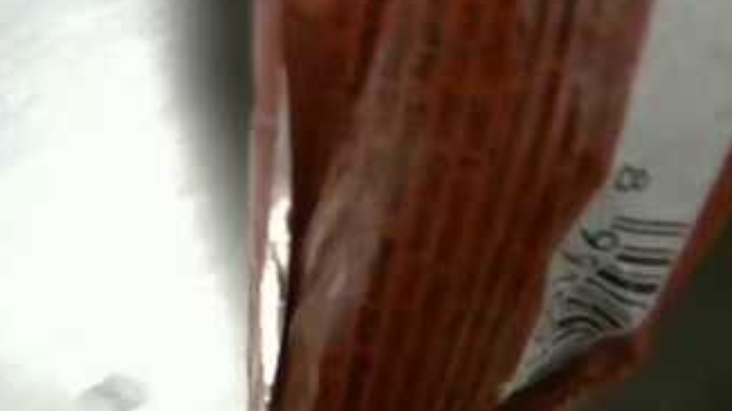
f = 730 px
What distance separates the packet seen at (472,108) from the camera? Report lengths in millimeters.

65 mm

At what distance from the camera does the point at (474,111) appear? Report lengths in millimeters.

65 mm

How far apart are the point at (562,405) and the packet seen at (472,108) in real space, point to point? Report lengths in millimeters.

40 mm

Could you figure out which of the point at (295,167) and the point at (721,362) is farther away?

the point at (721,362)

camera to the point at (37,23) distance pls
Report lengths in millimeters.

70 mm

Which one is less deep in the scene, the point at (438,10) or the point at (562,405)?

the point at (438,10)

